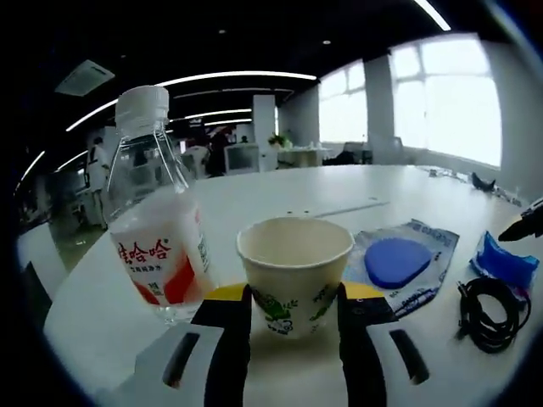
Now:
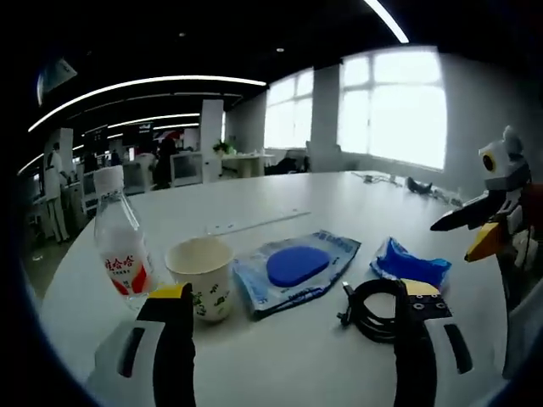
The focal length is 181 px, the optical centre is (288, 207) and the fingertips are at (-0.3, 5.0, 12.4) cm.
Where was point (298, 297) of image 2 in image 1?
[411, 301]
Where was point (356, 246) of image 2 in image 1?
[455, 239]
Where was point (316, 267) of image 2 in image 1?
[423, 263]
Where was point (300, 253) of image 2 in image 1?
[400, 245]
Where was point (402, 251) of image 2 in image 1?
[497, 246]
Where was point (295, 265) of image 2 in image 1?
[399, 261]
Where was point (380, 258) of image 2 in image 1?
[479, 254]
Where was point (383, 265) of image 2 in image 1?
[481, 262]
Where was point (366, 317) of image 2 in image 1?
[480, 323]
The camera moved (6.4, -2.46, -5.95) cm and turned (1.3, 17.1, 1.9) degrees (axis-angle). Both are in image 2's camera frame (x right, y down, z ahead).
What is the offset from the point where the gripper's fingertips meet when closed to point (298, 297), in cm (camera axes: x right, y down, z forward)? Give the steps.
In image 1: (411, 301)
Lens distortion: too large to triangulate
Depth by eye ≈ 20.9 cm
Right of the camera ≈ 1.2 cm
Down from the camera ≈ 11.3 cm
From the fingertips = (right, down, depth) − fingertips = (1.2, 11.3, 20.9) − (-0.3, 5.0, 12.4) = (1.5, 6.3, 8.5) cm
Between the fingers? no
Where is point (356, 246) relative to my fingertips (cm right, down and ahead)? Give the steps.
In image 1: (455, 239)
Lens distortion: too large to triangulate
Depth by eye ≈ 30.0 cm
Right of the camera ≈ 12.1 cm
Down from the camera ≈ 6.8 cm
From the fingertips = (right, down, depth) − fingertips = (12.1, 6.8, 30.0) − (-0.3, 5.0, 12.4) = (12.4, 1.8, 17.6) cm
Between the fingers? no
